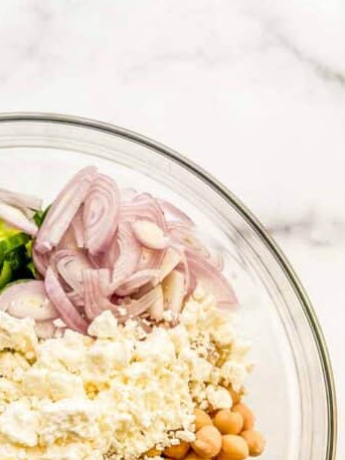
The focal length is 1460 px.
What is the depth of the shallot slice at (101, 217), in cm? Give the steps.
Edges: (104, 175), (92, 258)
Real size ≈ 3.3 cm
Size in the image = √((104 - 92)² + (258 - 175)²) = 84 px
Distance from the camera = focal length × real size / size in the image = 1460 × 3.3 / 84 = 57.4 cm
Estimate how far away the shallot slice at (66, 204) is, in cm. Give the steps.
Edges: (89, 167), (39, 251)
Real size ≈ 3.9 cm
Size in the image = √((89 - 39)² + (251 - 167)²) = 98 px
Distance from the camera = focal length × real size / size in the image = 1460 × 3.9 / 98 = 58.1 cm
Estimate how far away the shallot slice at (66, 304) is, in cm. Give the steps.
Edges: (46, 269), (84, 333)
Real size ≈ 2.9 cm
Size in the image = √((84 - 46)² + (333 - 269)²) = 74 px
Distance from the camera = focal length × real size / size in the image = 1460 × 2.9 / 74 = 57.2 cm
